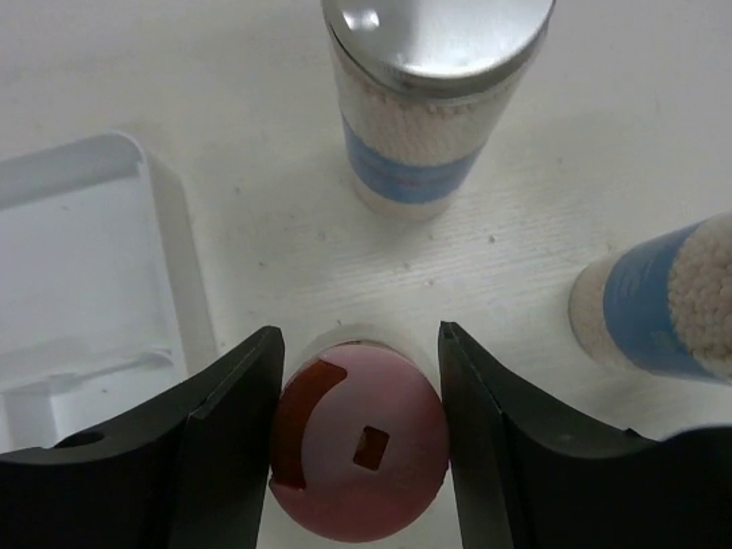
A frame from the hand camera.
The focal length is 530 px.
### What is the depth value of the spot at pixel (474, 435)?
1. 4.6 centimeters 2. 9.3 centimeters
2

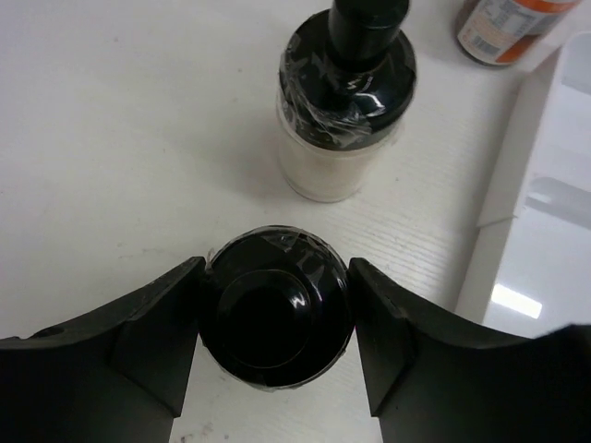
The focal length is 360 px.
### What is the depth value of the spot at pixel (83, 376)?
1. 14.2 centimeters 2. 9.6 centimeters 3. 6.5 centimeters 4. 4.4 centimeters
3

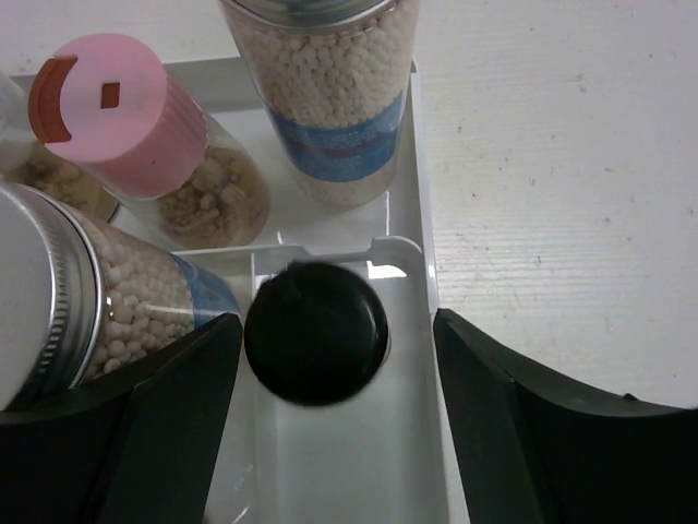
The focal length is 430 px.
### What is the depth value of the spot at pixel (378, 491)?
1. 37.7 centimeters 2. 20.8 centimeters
2

